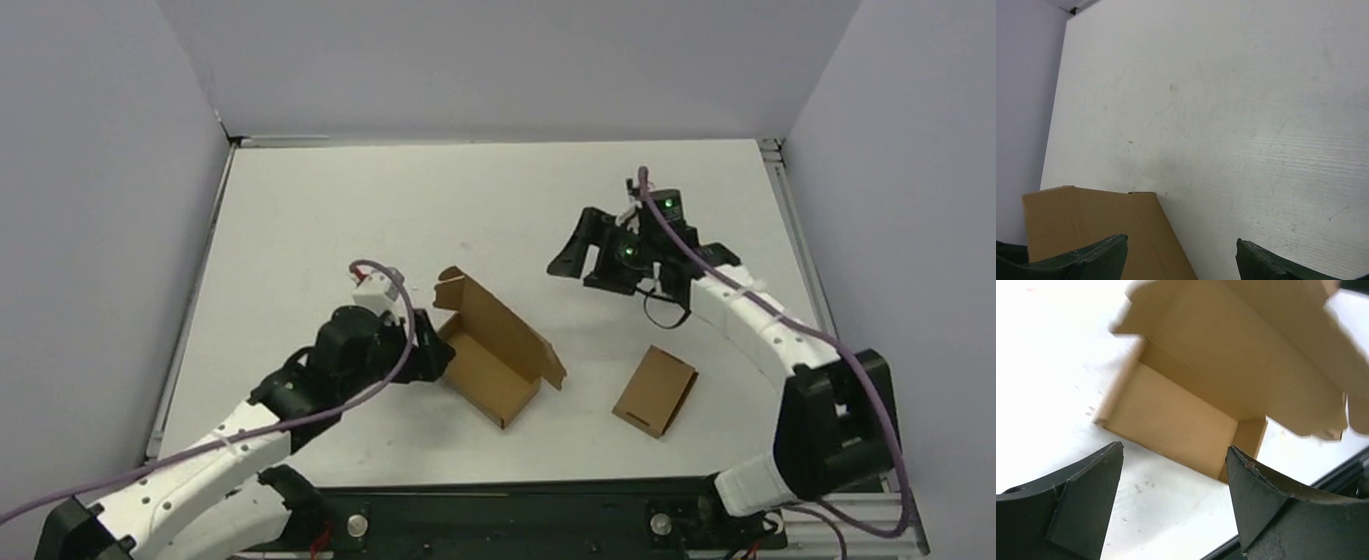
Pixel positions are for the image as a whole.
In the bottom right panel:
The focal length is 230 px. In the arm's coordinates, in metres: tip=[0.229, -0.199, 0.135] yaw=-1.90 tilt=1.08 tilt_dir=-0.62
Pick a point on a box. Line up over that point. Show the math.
Box: at (1188, 402)
Going straight down, the gripper lands at: (1127, 448)
Error right in the image ≈ 0.075 m
Error up in the image ≈ 0.059 m
Image right, in the arm's axes = (cos(yaw), sin(yaw)) = (cos(-1.90), sin(-1.90)) = (-0.323, -0.946)
Image up, in the arm's axes = (-sin(yaw), cos(yaw)) = (0.946, -0.323)
Move = error right × image right + error up × image up = 0.075 × (-0.323, -0.946) + 0.059 × (0.946, -0.323) = (0.032, -0.090) m
New position = tip + move = (0.229, -0.199) + (0.032, -0.090) = (0.261, -0.289) m
Distance to move = √(0.032² + (-0.090)²) = 0.096 m
Already lined up (within 0.02 m)? 0.096 ≥ 0.02, so no
